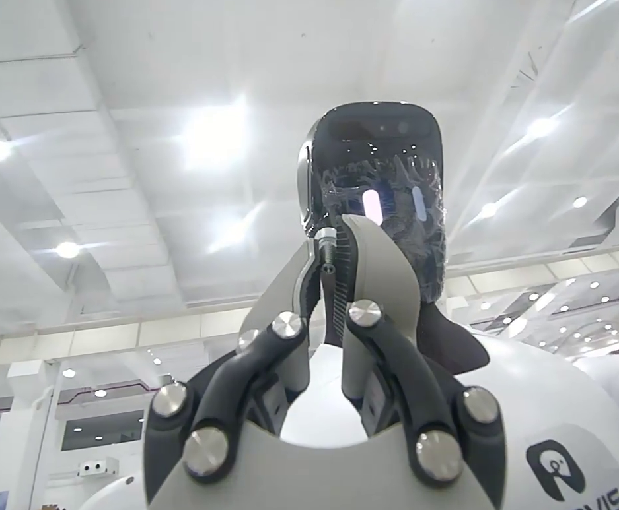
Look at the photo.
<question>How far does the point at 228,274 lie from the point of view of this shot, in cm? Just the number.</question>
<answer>506.8</answer>
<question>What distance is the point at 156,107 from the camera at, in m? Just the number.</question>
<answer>3.260</answer>
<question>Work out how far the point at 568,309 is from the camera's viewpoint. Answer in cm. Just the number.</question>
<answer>599.3</answer>
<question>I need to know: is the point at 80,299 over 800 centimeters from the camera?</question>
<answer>No</answer>
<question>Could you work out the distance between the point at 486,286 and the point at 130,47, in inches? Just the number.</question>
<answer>232.5</answer>
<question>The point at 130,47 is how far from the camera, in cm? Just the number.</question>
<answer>285.3</answer>
